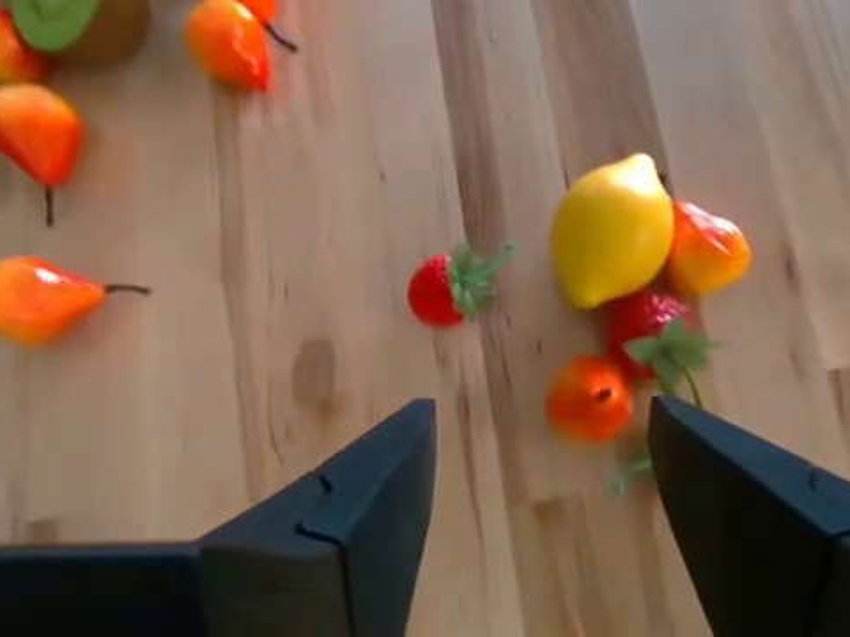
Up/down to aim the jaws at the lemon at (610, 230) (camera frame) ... up
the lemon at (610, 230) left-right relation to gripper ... right
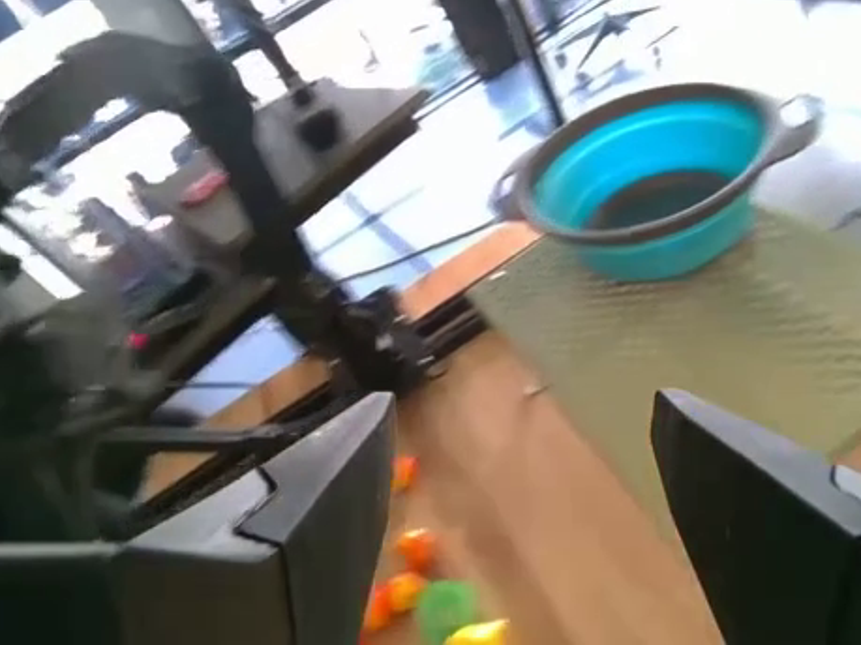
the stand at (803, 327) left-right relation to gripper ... right
